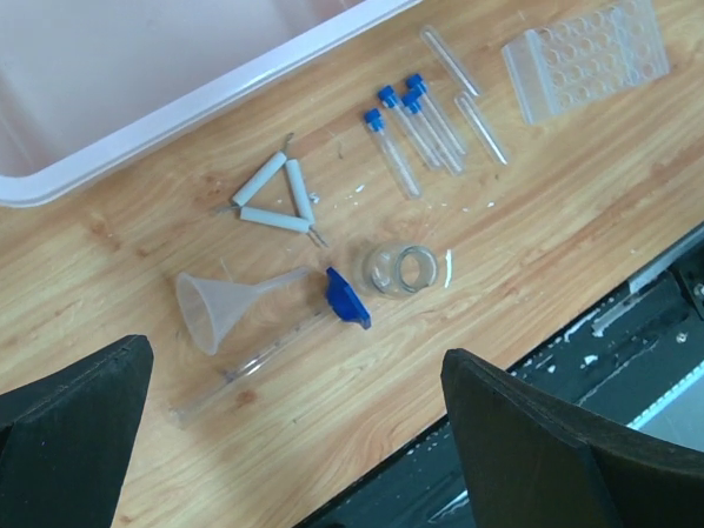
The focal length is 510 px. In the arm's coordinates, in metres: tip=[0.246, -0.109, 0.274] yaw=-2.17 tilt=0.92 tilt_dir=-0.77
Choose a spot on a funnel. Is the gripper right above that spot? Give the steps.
Funnel: pixel (216, 300)
Going straight down, the gripper lands at: (229, 319)
Gap right in the picture ≈ -0.010 m
Gap up in the picture ≈ 0.013 m
Picture right, in the arm's axes = (cos(yaw), sin(yaw)) = (cos(-2.17), sin(-2.17)) = (-0.564, -0.826)
Picture up, in the arm's axes = (-sin(yaw), cos(yaw)) = (0.826, -0.564)
Move = gap right × picture right + gap up × picture up = -0.010 × (-0.564, -0.826) + 0.013 × (0.826, -0.564) = (0.016, 0.001) m
Target = tip + move = (0.246, -0.109) + (0.016, 0.001) = (0.262, -0.108) m
Distance to move = √(0.016² + 0.001²) = 0.016 m
Lined up (within 0.02 m)? 0.016 < 0.02, so yes
